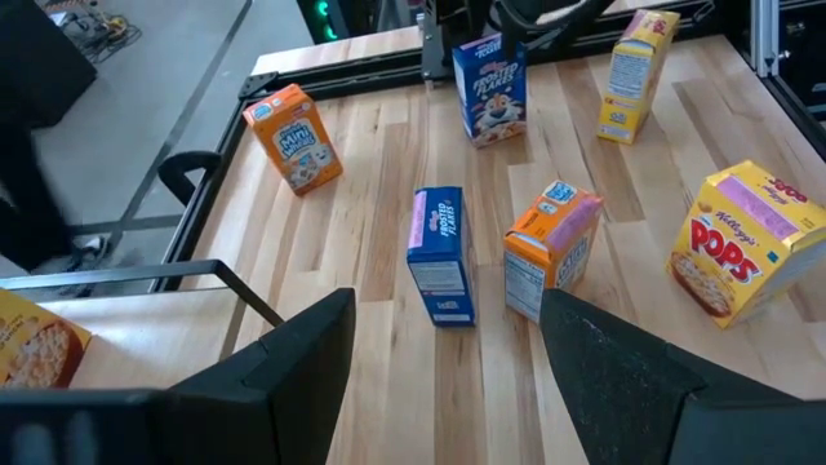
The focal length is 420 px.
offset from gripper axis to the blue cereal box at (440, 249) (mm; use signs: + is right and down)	8, 61
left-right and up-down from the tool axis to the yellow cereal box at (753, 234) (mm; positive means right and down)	220, 40
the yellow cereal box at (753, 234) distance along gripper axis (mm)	171
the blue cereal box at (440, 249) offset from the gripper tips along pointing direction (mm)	193
